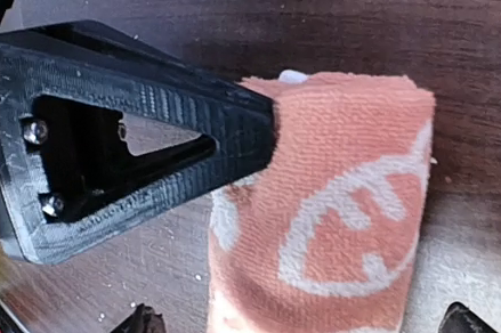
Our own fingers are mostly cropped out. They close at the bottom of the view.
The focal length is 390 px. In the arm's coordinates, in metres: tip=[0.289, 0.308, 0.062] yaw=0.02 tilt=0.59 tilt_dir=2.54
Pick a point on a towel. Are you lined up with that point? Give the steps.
Towel: at (315, 233)
Going straight down, the gripper lands at: (308, 322)
Error right in the image ≈ 0.002 m
Error up in the image ≈ 0.026 m
Image right, in the arm's axes = (cos(yaw), sin(yaw)) = (cos(0.02), sin(0.02)) = (1.000, 0.020)
Image up, in the arm's axes = (-sin(yaw), cos(yaw)) = (-0.020, 1.000)
Move = error right × image right + error up × image up = 0.002 × (1.000, 0.020) + 0.026 × (-0.020, 1.000) = (0.001, 0.026) m
Goal = tip + move = (0.289, 0.308) + (0.001, 0.026) = (0.290, 0.334) m
Length of the move = √(0.001² + 0.026²) = 0.026 m
Lined up (within 0.02 m)? 0.026 ≥ 0.02, so no
